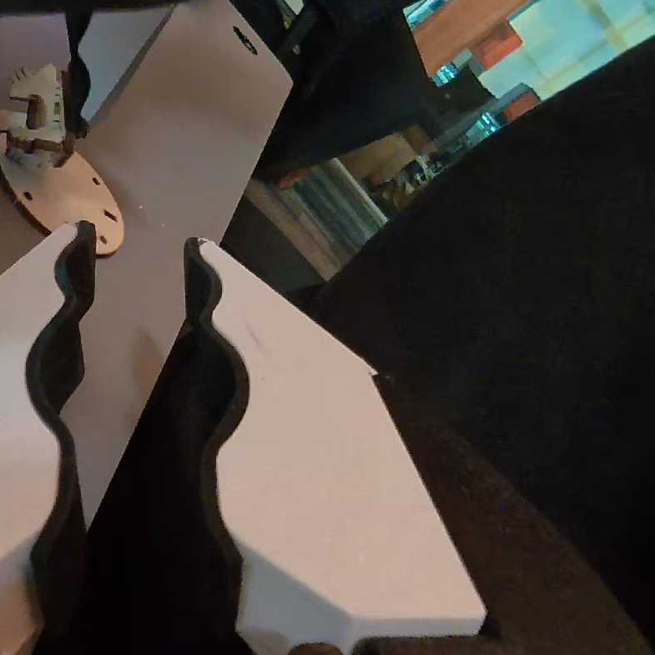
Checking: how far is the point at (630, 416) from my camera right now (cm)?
18
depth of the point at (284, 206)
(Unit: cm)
295
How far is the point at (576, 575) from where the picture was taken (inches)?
3
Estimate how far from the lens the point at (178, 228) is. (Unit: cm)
27
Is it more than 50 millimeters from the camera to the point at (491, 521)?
yes
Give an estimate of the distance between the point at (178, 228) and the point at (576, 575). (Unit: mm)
224
